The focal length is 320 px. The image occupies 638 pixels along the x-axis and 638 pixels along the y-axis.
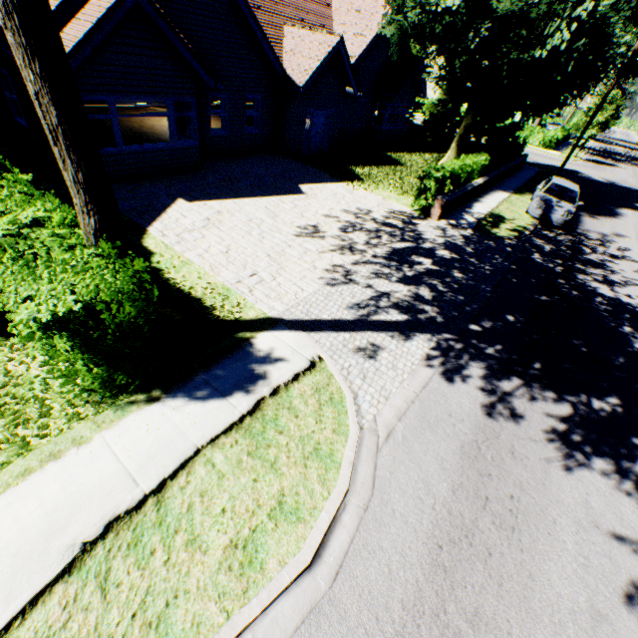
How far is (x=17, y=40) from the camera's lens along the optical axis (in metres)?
3.34

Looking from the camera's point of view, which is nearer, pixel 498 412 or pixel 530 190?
pixel 498 412

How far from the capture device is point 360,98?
21.5m

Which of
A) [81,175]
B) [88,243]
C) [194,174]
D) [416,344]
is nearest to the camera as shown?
[81,175]

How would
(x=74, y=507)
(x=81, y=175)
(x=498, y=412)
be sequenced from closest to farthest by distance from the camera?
(x=74, y=507), (x=81, y=175), (x=498, y=412)

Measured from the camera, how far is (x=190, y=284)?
7750 mm

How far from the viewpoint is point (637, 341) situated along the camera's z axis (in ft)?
30.1

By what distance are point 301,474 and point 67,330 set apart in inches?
144

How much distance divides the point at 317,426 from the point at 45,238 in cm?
493

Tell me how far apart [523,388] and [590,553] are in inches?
120

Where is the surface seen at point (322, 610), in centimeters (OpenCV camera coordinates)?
(4, 337, 368)

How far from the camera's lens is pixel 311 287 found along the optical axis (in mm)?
8500

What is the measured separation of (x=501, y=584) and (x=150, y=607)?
4.27 meters

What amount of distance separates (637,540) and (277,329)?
22.6 ft

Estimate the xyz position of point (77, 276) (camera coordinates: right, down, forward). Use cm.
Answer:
(-310, -54, 409)

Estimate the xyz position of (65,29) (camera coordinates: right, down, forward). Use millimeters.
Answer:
(-7052, -8050, 8867)

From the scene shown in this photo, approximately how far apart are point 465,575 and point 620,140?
347 ft

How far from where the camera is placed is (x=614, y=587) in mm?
4340

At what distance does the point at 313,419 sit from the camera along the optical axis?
5.42 meters

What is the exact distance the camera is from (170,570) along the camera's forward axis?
3643mm

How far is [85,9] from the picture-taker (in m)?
8.93

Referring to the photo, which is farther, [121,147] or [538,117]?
[538,117]

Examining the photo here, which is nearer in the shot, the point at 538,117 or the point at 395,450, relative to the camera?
the point at 395,450
